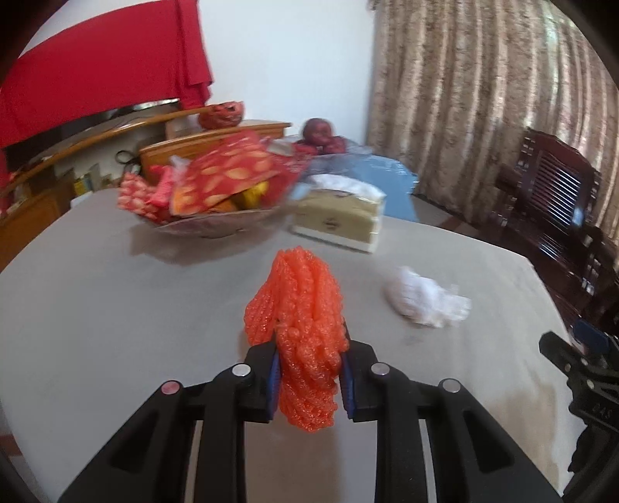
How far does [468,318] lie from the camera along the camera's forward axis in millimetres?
233

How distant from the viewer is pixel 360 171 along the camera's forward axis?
0.646m

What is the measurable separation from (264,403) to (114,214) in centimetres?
57.0

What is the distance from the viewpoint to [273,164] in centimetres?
27.2

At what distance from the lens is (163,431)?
41mm

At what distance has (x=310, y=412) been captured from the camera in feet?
0.299

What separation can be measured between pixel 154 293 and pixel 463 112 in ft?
7.031

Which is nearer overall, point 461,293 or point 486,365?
point 486,365

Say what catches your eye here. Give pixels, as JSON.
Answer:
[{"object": "orange foam net", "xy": [306, 329]}]

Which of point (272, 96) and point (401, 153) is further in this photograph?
point (401, 153)

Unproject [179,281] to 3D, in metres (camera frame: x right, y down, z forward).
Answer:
(-0.160, 0.022, 0.258)

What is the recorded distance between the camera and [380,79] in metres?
1.724

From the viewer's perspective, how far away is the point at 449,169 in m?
1.624

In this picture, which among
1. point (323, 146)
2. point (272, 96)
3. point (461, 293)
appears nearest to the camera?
point (461, 293)

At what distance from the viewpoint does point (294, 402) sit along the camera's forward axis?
0.091 meters

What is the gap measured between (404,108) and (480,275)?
201.9cm

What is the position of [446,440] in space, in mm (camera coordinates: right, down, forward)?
(37, 48, 43)

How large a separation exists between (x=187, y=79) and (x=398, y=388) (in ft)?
4.134
